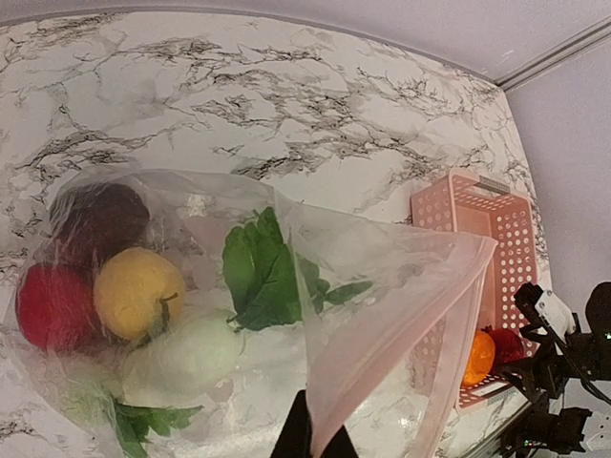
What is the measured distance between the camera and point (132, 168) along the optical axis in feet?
0.926

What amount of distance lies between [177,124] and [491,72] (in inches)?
27.63

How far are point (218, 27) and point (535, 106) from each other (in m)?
0.707

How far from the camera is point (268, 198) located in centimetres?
33.6

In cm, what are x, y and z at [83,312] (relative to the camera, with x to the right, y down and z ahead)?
(-17.8, 6.0, 20.4)

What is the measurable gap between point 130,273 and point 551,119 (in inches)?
32.87

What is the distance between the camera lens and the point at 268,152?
34.9 cm

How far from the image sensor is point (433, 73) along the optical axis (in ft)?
1.696

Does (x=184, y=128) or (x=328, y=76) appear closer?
(x=184, y=128)

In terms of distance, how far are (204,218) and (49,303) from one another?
6.54 inches

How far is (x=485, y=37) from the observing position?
1.616 feet

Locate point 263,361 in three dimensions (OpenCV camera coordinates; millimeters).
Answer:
(-49, 126, 306)

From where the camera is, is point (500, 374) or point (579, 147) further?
point (579, 147)

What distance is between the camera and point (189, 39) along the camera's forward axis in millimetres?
329

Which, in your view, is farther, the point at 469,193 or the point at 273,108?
the point at 469,193

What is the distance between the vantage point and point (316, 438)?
2.57 inches

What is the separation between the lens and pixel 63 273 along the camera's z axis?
20.6cm

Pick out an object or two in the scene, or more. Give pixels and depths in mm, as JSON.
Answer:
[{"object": "red ball", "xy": [52, 305], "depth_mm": 189}]
